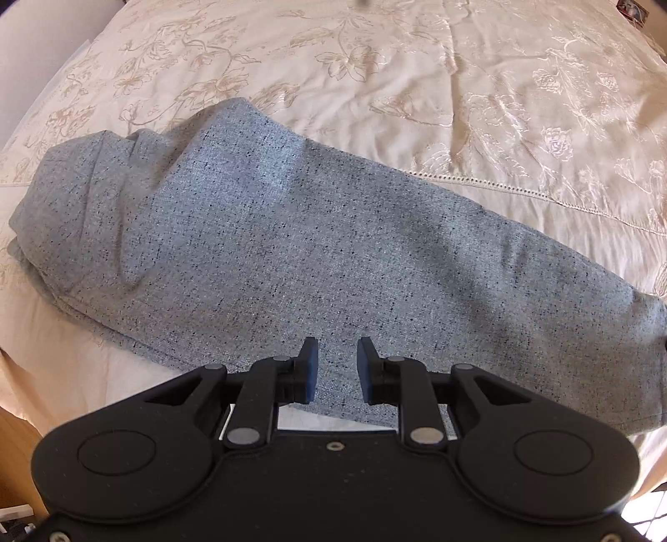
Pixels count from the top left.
Estimate the distance between the camera and the grey pants at (292, 250). A rough figure will do.
Answer:
about 24 centimetres
the spot at (551, 372) vs the spot at (484, 169), which is further away
Answer:
the spot at (484, 169)
Which is the closer of the two, the spot at (231, 110) or the spot at (401, 30)?
Answer:
the spot at (231, 110)
how about the spot at (250, 150), is it farther than 40 centimetres from the camera
(yes/no)
Answer:
no
Depth-wise, the spot at (108, 283) or the spot at (130, 69): which comes first?
Answer:
the spot at (108, 283)
